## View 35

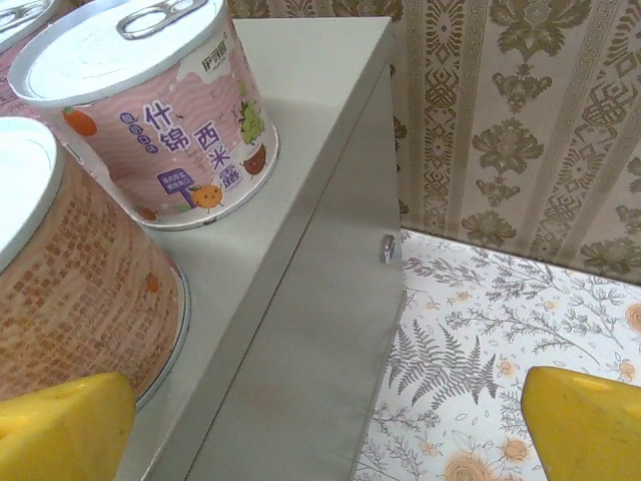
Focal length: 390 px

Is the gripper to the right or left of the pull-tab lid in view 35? right
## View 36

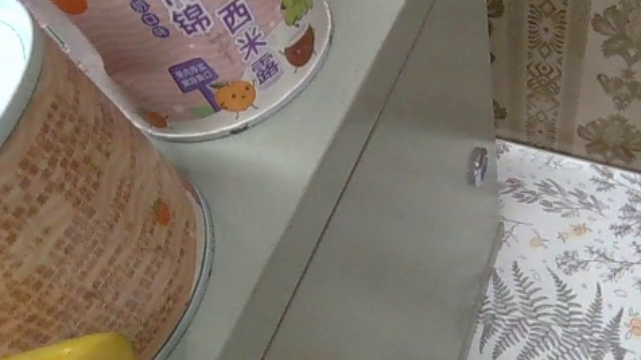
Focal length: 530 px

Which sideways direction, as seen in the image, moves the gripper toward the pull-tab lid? left
